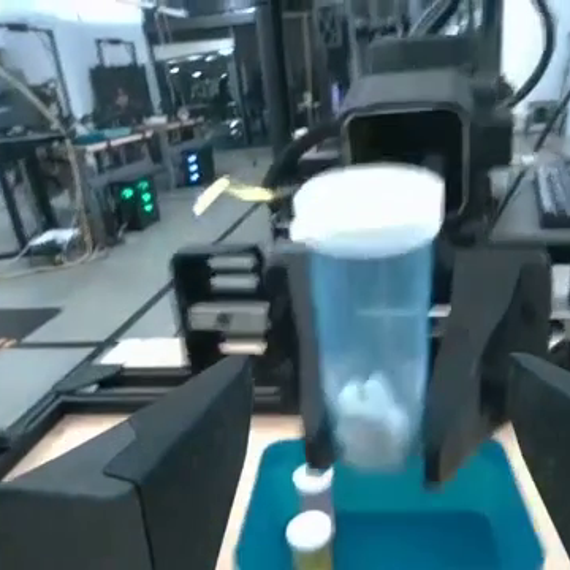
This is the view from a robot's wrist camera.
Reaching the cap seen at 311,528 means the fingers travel 1.0 inches left, 7.9 inches down and 6.3 inches forward.
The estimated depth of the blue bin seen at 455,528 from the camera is 15.5 inches.
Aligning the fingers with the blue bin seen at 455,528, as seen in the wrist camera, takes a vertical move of 9.9 inches down.
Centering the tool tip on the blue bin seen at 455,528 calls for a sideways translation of 3.2 inches right.
